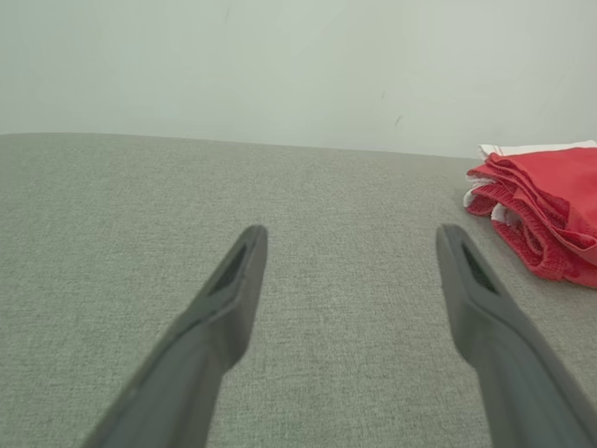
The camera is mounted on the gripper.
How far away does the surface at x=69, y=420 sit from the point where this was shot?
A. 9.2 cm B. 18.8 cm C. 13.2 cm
B
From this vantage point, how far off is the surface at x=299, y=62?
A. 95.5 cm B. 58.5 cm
B
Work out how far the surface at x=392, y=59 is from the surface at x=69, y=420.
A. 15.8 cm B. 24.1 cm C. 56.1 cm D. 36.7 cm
C
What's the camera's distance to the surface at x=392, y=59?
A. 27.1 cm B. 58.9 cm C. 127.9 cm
B
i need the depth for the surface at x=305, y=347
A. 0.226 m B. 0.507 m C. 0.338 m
A
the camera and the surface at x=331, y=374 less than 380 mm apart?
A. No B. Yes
B
